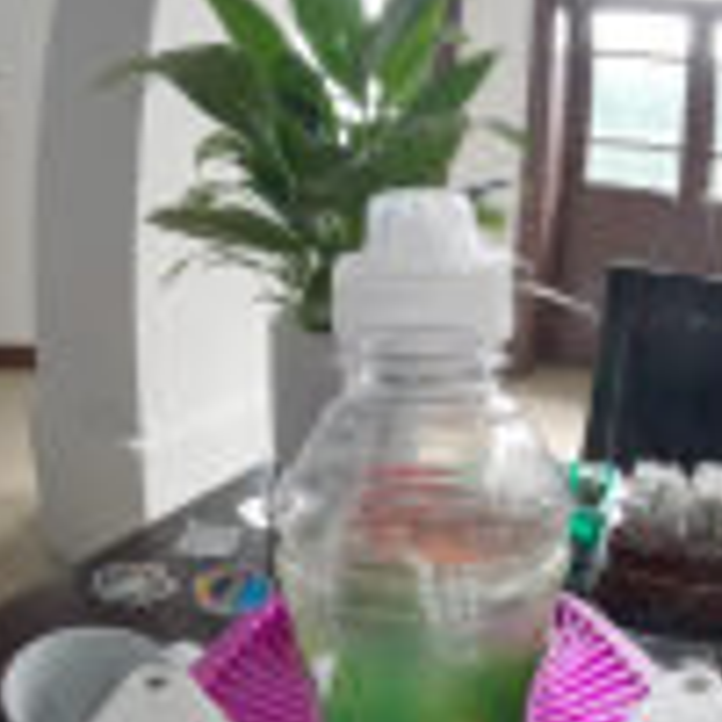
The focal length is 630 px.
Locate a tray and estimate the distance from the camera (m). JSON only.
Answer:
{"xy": [696, 559], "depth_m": 0.412}

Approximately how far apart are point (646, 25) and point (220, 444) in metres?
3.162

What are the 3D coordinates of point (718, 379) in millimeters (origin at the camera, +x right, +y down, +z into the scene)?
(512, 31, 806)

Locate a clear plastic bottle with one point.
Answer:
[422,552]

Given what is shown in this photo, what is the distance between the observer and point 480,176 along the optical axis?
3.285 meters

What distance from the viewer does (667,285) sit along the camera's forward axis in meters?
0.954

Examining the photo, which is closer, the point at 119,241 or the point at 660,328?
the point at 660,328

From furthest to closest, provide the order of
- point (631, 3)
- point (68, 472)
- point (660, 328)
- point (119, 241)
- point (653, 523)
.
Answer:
point (631, 3) → point (68, 472) → point (119, 241) → point (660, 328) → point (653, 523)

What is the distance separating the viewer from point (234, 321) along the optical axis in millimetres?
1422

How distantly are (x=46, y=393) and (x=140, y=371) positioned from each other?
0.373 meters

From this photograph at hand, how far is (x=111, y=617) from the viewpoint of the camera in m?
0.385

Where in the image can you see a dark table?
(46,624)

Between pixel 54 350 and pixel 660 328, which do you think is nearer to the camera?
pixel 660 328

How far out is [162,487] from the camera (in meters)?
1.288

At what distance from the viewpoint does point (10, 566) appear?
1415 millimetres

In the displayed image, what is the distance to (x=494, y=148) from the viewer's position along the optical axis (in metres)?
3.202

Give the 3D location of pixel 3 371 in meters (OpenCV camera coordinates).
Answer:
(-1.850, 0.077, 2.873)

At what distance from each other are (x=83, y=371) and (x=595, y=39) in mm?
3200

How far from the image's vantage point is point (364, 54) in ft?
1.588

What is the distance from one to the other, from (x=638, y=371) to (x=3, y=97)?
3.057 m
